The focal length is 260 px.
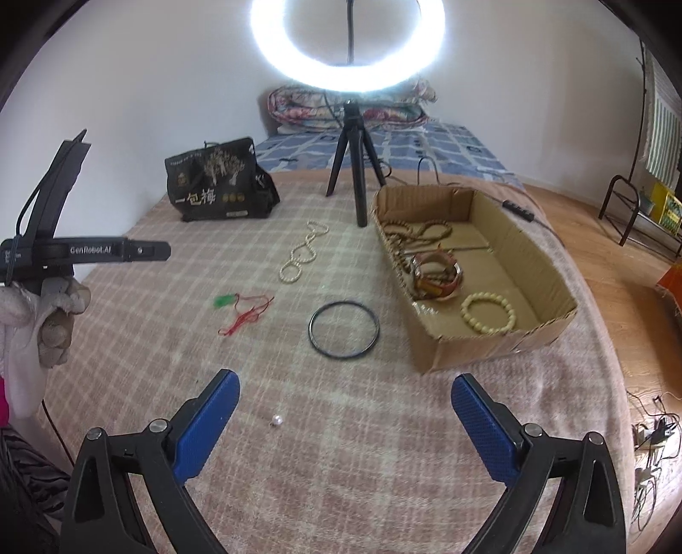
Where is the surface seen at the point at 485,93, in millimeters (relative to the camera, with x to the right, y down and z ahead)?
(845, -1206, 1027)

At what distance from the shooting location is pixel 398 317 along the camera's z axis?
26.6cm

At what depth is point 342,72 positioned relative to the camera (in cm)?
26.8

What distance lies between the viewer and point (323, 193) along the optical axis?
489 millimetres

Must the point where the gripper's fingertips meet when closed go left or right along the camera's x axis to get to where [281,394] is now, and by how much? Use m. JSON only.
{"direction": "left", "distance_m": 0.056}

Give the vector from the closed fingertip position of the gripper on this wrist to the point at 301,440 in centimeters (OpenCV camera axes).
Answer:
(-3.4, 8.0, 5.8)

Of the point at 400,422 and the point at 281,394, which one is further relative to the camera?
the point at 281,394

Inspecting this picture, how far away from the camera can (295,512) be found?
0.479ft

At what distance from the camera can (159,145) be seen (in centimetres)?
52.3

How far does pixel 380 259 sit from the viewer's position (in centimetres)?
33.2

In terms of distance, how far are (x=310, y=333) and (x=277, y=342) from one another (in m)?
0.035

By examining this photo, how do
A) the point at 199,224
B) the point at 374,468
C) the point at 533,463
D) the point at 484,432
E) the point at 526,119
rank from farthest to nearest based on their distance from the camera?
the point at 526,119
the point at 199,224
the point at 374,468
the point at 484,432
the point at 533,463

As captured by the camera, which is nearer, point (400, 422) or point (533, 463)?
point (533, 463)

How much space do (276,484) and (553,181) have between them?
2090mm

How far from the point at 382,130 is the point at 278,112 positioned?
0.482 metres

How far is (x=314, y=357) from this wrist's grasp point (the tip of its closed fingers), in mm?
118

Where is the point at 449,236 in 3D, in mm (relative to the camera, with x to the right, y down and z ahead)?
(152, -85, 347)

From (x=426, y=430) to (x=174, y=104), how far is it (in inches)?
37.87

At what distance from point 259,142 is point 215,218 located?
82.3 centimetres

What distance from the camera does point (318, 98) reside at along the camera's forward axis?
913 millimetres

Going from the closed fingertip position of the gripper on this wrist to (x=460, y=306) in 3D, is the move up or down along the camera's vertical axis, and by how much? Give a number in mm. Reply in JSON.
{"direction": "up", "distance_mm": 26}

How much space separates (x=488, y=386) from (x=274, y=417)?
19.0cm

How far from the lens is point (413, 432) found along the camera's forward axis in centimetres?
18.4

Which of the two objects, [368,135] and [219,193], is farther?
[219,193]

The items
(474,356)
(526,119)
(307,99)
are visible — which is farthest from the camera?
(526,119)

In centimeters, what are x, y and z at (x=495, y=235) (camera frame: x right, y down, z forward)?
(21.1, -8.4, 31.4)

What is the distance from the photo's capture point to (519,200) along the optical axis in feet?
1.501
